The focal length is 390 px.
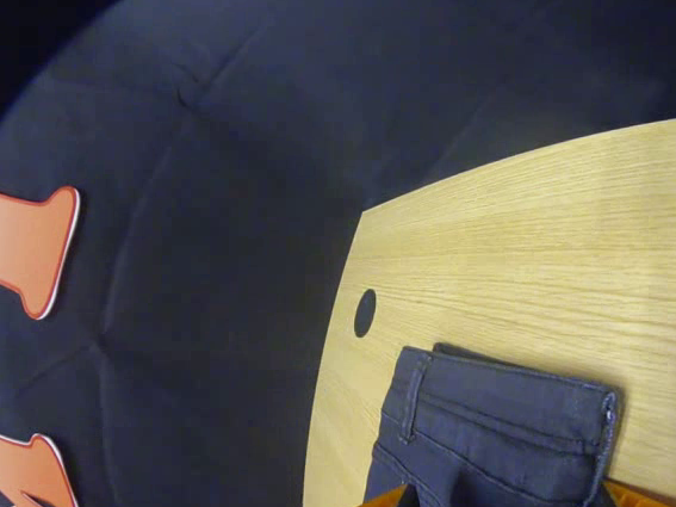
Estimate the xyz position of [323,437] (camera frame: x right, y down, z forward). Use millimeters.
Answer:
(-35, 258, 442)

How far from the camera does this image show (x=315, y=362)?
535 millimetres

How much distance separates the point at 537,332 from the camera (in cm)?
17.0

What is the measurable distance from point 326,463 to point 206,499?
0.210 m

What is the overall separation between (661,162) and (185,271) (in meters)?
0.490

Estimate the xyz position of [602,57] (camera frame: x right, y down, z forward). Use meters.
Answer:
(0.333, -0.368, 0.409)

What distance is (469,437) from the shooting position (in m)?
0.157

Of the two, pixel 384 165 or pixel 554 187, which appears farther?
pixel 384 165

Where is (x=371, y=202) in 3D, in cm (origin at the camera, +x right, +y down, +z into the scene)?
(4.8, -9.1, 60.0)

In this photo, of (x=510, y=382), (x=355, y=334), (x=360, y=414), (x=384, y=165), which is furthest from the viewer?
(x=384, y=165)

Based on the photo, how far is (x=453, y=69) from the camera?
0.477 m

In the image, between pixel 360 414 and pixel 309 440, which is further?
pixel 309 440

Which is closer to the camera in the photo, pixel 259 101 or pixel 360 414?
pixel 360 414

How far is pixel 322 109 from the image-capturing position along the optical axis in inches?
20.83

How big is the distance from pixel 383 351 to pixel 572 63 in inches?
20.64

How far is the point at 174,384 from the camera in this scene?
1.448 feet

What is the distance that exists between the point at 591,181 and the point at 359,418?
0.316 m

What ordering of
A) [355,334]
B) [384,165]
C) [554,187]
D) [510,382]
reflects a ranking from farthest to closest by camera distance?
[384,165] → [355,334] → [554,187] → [510,382]

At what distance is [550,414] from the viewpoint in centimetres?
12.2

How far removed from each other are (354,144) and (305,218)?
0.141 metres

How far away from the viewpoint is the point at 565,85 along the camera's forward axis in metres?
0.458

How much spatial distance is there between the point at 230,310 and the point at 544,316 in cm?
41.0

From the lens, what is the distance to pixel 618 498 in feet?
0.249
